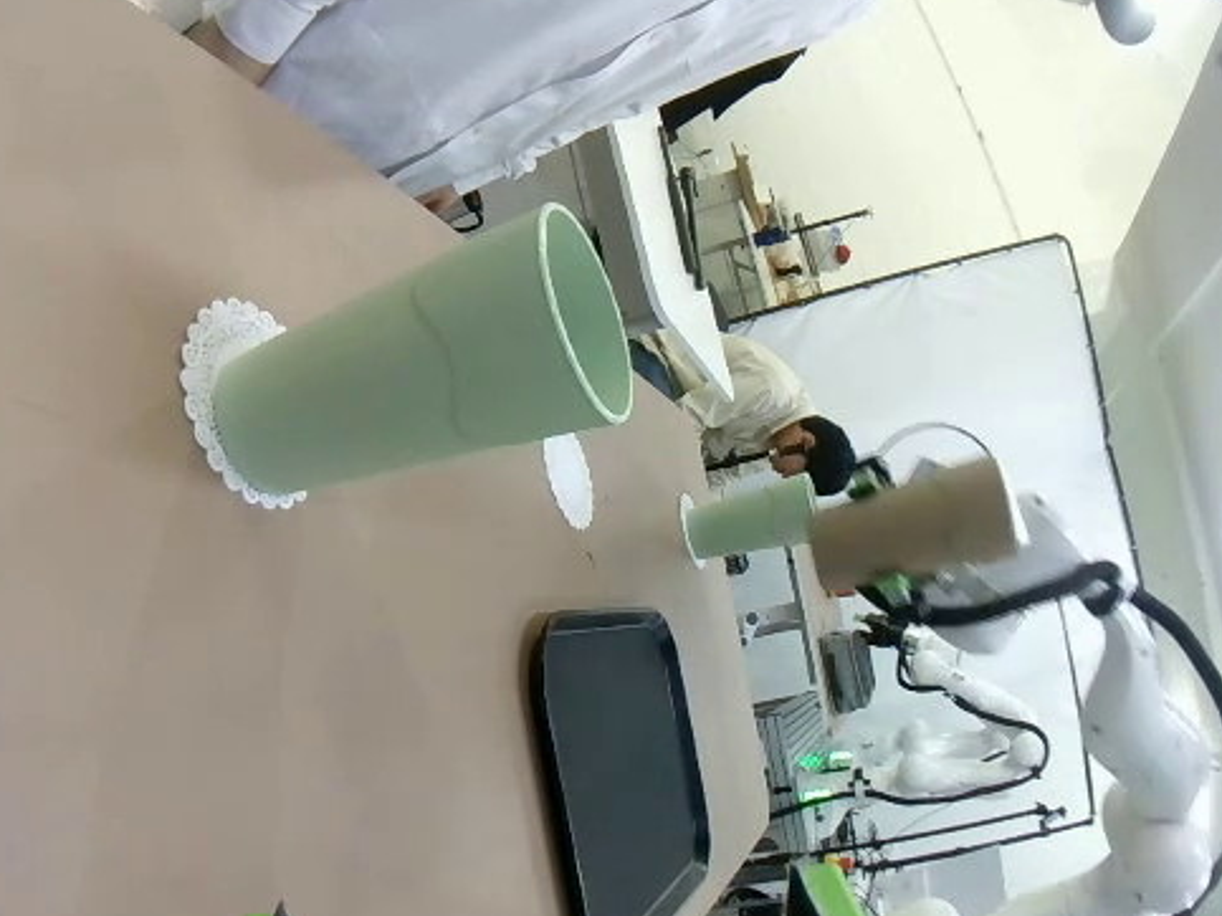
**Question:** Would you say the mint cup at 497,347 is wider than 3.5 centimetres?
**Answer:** yes

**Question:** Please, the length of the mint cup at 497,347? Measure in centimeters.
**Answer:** 17.2 centimetres

